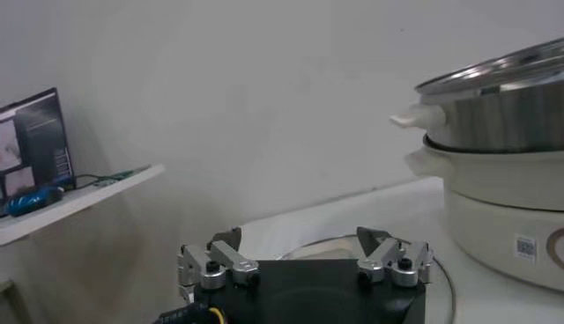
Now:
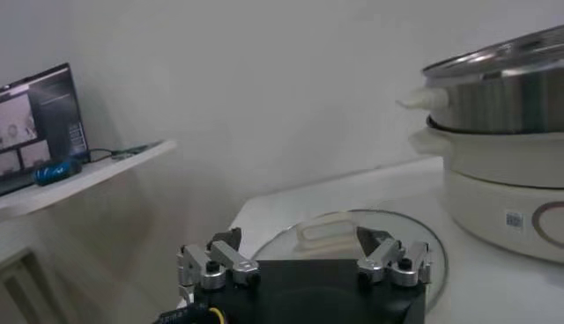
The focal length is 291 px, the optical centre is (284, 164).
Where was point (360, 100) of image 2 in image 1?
[354, 120]
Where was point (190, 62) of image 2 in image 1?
[180, 84]
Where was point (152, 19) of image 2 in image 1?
[141, 43]
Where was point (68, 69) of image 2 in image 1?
[55, 93]
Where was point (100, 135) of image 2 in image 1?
[89, 160]
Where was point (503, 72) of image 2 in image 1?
[502, 87]
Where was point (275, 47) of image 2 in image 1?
[266, 68]
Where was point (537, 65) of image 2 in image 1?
[539, 78]
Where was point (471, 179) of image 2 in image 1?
[474, 201]
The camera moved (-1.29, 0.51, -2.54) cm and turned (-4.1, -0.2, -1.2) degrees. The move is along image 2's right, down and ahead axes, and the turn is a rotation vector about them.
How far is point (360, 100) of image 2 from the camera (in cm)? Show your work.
Same point in image 1: (354, 120)
Lens distortion: small
With the camera's turn undone = (354, 120) rotated by (4.1, 0.2, 1.2) degrees = (357, 100)
Parallax in x = 357 − 360 = -3 px, too small to triangulate
Depth by eye ≈ 67.5 cm
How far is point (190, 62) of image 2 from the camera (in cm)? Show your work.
Same point in image 1: (180, 84)
Lens distortion: small
With the camera's turn undone = (180, 84) rotated by (4.1, 0.2, 1.2) degrees = (181, 59)
Parallax in x = 181 − 190 = -9 px, too small to triangulate
Depth by eye ≈ 71.7 cm
